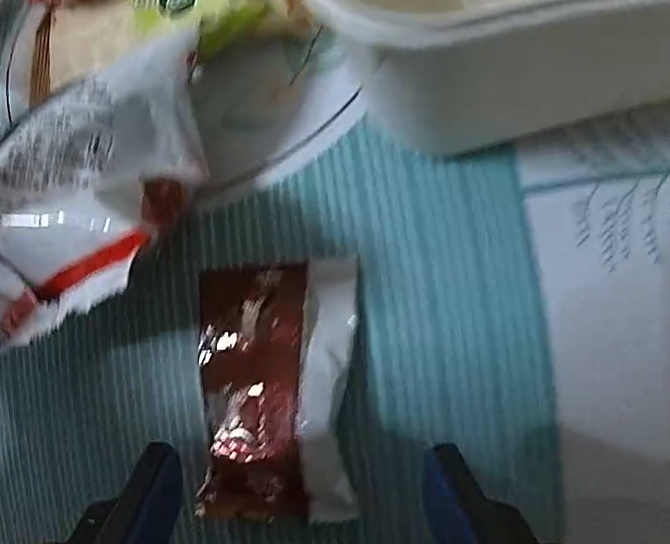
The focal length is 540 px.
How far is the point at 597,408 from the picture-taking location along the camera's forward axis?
152 millimetres

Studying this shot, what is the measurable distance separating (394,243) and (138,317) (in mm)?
95

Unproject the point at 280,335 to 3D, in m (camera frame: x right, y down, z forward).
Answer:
(-0.017, 0.020, 0.165)

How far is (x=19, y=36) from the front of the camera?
0.731 feet

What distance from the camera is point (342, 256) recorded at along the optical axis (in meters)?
0.17

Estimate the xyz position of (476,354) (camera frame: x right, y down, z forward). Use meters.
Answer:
(0.045, 0.025, 0.162)

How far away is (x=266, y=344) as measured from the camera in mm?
165

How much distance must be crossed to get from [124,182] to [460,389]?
0.384 ft

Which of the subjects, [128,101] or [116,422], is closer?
[128,101]

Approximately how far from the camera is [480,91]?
0.385ft

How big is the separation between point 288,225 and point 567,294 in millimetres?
95

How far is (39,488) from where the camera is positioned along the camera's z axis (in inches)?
7.12

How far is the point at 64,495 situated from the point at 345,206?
157 millimetres

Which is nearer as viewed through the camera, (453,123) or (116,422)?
(453,123)

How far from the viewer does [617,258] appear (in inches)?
6.23

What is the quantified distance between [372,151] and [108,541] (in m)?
0.14

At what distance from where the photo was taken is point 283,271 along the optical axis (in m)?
0.17

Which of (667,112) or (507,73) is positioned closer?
(507,73)

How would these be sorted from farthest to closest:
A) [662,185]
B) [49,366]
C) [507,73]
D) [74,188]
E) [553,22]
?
[49,366] > [662,185] > [74,188] > [507,73] > [553,22]

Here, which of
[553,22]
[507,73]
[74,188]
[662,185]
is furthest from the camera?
[662,185]

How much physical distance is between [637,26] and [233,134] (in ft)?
0.46

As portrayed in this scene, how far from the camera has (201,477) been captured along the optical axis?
0.17 meters

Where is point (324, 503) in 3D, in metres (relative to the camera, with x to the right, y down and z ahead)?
(-0.003, 0.070, 0.151)
